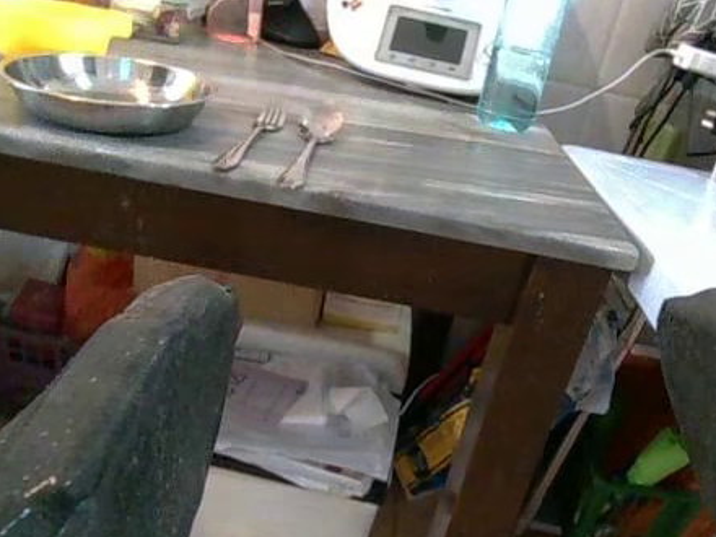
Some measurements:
the surface at <573, 327> distance from viewpoint = 21.0 in
farther from lens, the surface at <321, 253> or the surface at <331, 420> = The surface at <331, 420>
camera range to the surface at <293, 21> = 39.0 in
distance from camera to the surface at <187, 93> = 22.3 in
